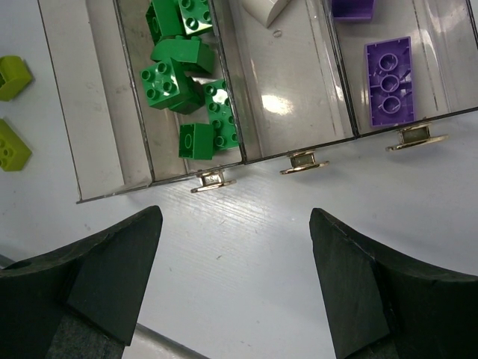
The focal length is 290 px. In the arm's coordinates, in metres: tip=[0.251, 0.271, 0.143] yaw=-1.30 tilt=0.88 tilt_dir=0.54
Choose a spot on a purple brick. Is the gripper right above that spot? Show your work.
Purple brick: pixel (389, 57)
Where the gripper would land: (283, 193)
Gap right in the image ≈ 0.085 m
Gap up in the image ≈ 0.107 m
Image right, in the arm's axes = (cos(yaw), sin(yaw)) = (cos(-1.30), sin(-1.30)) = (0.267, -0.964)
Image up, in the arm's axes = (-sin(yaw), cos(yaw)) = (0.964, 0.267)
Move = gap right * image right + gap up * image up = 0.085 * (0.267, -0.964) + 0.107 * (0.964, 0.267) = (0.126, -0.053) m
Target = tip + move = (0.251, 0.271) + (0.126, -0.053) = (0.377, 0.218) m
Distance to move = sqrt(0.126^2 + (-0.053)^2) = 0.137 m
Lined up (within 0.02 m)? 0.137 >= 0.02, so no
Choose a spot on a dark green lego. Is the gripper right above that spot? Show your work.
Dark green lego: pixel (196, 136)
Where the gripper would land: (283, 193)
Gap right in the image ≈ -0.068 m
Gap up in the image ≈ 0.051 m
Image right, in the arm's axes = (cos(yaw), sin(yaw)) = (cos(-1.30), sin(-1.30)) = (0.267, -0.964)
Image up, in the arm's axes = (-sin(yaw), cos(yaw)) = (0.964, 0.267)
Move = gap right * image right + gap up * image up = -0.068 * (0.267, -0.964) + 0.051 * (0.964, 0.267) = (0.031, 0.079) m
Target = tip + move = (0.251, 0.271) + (0.031, 0.079) = (0.282, 0.350) m
Distance to move = sqrt(0.031^2 + 0.079^2) = 0.085 m
Lined up (within 0.02 m)? 0.085 >= 0.02, so no
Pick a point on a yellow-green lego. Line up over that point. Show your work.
Yellow-green lego: pixel (16, 76)
Where the gripper would land: (283, 193)
Gap right in the image ≈ -0.301 m
Gap up in the image ≈ 0.128 m
Image right, in the arm's axes = (cos(yaw), sin(yaw)) = (cos(-1.30), sin(-1.30)) = (0.267, -0.964)
Image up, in the arm's axes = (-sin(yaw), cos(yaw)) = (0.964, 0.267)
Move = gap right * image right + gap up * image up = -0.301 * (0.267, -0.964) + 0.128 * (0.964, 0.267) = (0.043, 0.324) m
Target = tip + move = (0.251, 0.271) + (0.043, 0.324) = (0.294, 0.595) m
Distance to move = sqrt(0.043^2 + 0.324^2) = 0.327 m
Lined up to begin with (within 0.02 m)? 0.327 >= 0.02, so no
